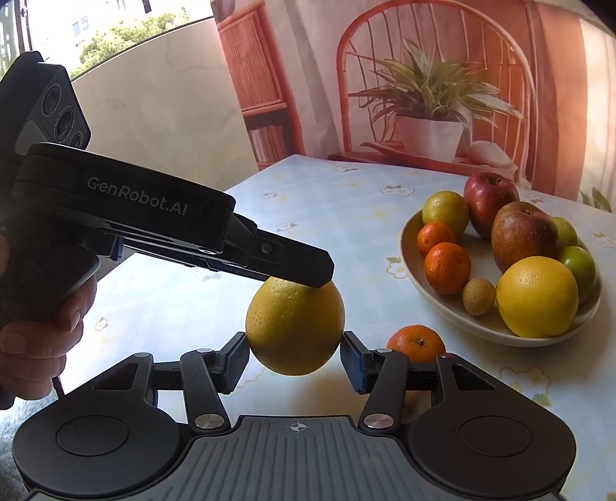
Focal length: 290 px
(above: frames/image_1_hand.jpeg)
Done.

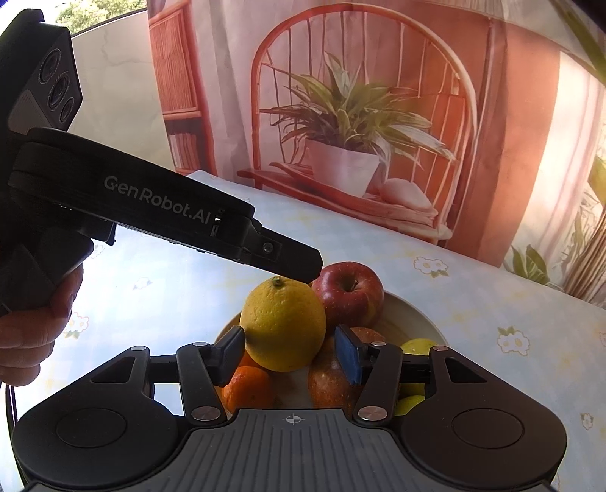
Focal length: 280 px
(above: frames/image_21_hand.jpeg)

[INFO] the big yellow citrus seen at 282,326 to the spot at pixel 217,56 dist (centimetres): 56
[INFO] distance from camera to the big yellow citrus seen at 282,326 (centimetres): 14
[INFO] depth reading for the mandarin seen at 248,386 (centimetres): 17
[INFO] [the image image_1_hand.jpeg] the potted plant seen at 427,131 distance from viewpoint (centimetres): 47
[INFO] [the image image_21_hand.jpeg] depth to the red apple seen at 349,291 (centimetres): 21
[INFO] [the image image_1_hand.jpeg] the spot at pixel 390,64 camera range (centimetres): 42
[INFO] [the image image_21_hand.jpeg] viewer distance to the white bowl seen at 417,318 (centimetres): 22
